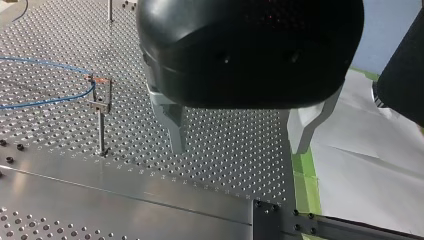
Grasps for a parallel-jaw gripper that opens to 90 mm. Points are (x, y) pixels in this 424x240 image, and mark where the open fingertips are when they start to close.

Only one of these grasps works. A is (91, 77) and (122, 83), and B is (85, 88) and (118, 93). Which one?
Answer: B

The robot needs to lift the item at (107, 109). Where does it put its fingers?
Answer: [[88, 90], [118, 90]]

